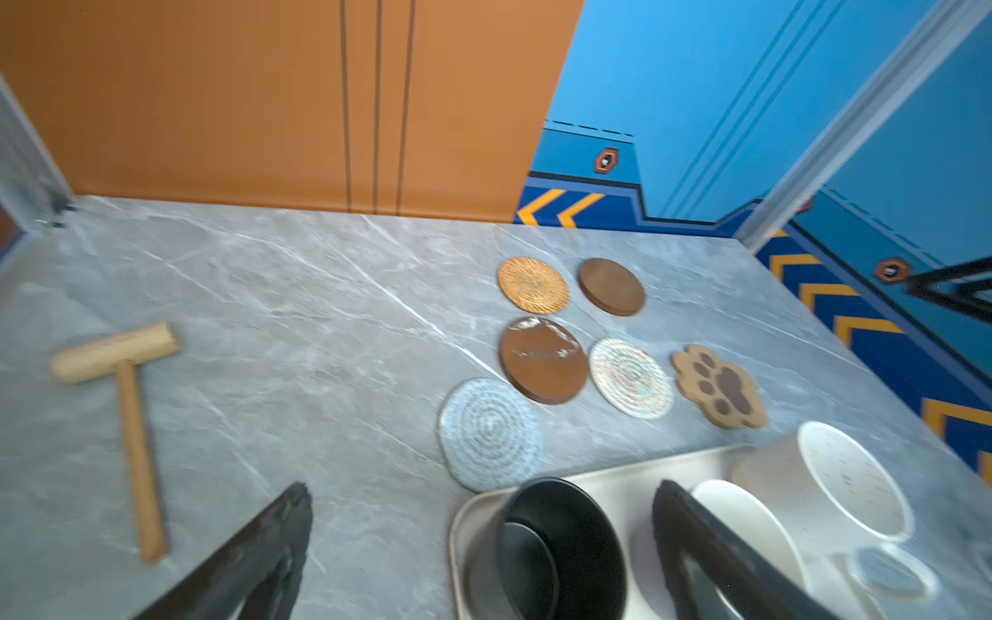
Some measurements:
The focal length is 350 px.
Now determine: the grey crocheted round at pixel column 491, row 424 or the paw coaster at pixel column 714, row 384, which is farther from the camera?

paw coaster

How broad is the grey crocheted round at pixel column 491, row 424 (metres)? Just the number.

0.103

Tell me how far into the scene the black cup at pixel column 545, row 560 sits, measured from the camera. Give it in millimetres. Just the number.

283

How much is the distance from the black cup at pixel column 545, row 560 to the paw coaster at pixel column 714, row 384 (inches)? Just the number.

12.7

